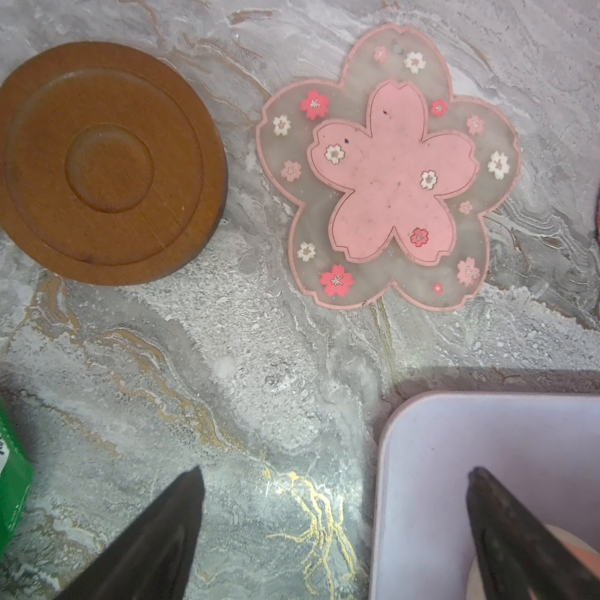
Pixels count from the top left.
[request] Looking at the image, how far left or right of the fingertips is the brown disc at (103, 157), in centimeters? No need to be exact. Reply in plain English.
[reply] The sideways correction needed to align the end effector with the brown disc at (103, 157) is 11 cm left.
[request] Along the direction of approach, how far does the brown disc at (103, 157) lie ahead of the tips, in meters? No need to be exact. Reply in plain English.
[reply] Only counting the approach direction, the brown disc at (103, 157) is forward of the fingertip plane by 0.12 m.
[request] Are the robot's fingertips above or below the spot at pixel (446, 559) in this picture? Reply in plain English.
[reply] The robot's fingertips appear above the spot at pixel (446, 559) in the picture.
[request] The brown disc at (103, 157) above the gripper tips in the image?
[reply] Yes.
